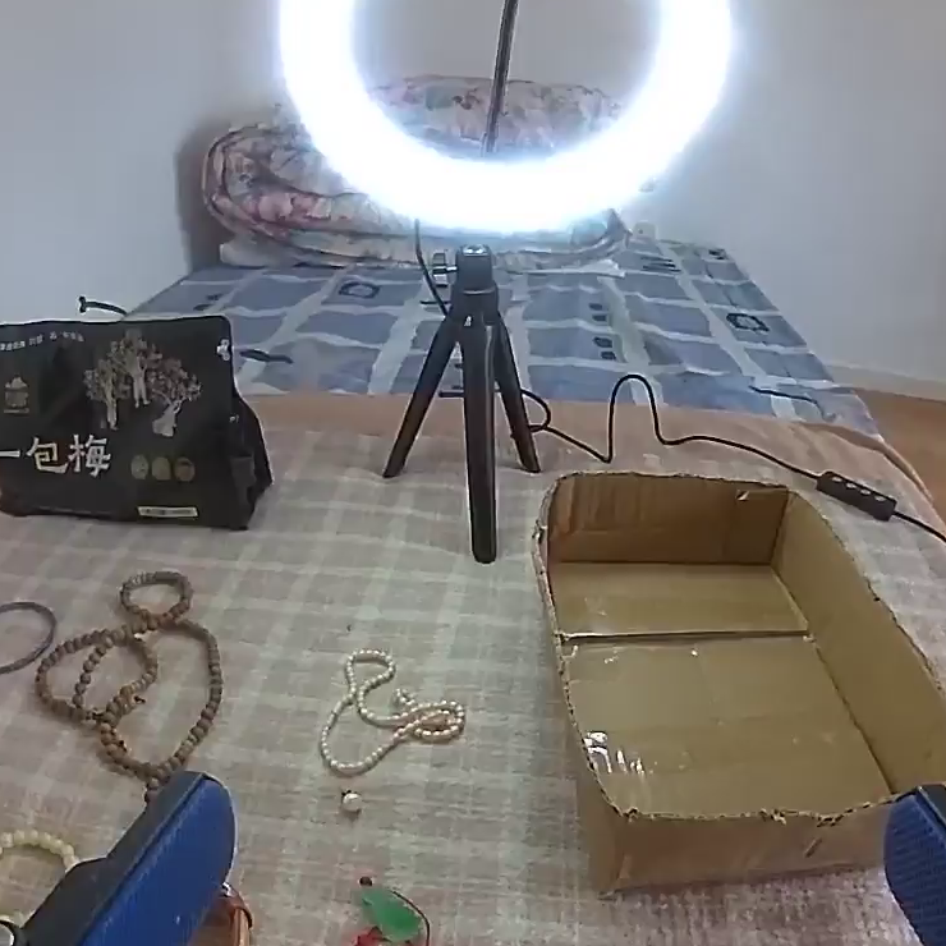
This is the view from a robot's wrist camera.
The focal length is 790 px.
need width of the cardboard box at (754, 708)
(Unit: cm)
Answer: 18.2
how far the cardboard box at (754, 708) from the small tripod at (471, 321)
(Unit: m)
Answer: 0.300
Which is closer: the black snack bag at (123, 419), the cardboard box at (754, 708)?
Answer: cardboard box
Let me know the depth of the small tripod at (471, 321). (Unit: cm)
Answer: 50.0
